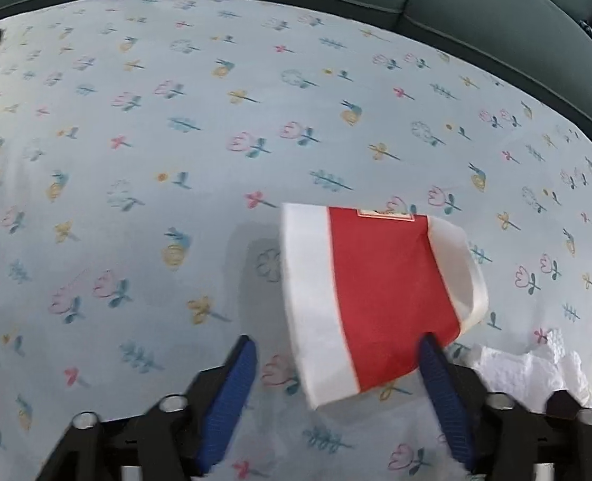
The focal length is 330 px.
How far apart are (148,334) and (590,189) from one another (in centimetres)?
37.3

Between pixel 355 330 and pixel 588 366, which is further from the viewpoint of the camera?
pixel 588 366

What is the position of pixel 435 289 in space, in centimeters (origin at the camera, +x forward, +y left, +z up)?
(12.1, -5.6, -2.0)

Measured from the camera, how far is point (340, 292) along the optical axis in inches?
4.92

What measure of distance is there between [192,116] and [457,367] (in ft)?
0.629

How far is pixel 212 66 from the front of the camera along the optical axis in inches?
8.02

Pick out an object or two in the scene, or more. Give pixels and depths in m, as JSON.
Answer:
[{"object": "crushed red-and-white paper cup", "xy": [377, 298], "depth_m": 0.123}]

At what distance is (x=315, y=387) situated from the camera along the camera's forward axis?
10.7cm

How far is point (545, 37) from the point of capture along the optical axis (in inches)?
17.20

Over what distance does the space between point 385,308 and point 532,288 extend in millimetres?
129

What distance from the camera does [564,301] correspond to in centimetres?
16.9

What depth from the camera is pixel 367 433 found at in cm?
13.4

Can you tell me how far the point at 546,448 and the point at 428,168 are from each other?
0.174 m

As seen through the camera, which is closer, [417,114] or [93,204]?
[93,204]

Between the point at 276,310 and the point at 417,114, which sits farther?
the point at 417,114

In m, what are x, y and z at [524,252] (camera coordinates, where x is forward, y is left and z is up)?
(0.178, -0.152, -0.007)

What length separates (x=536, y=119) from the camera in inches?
9.24

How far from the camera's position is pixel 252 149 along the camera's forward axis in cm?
18.2
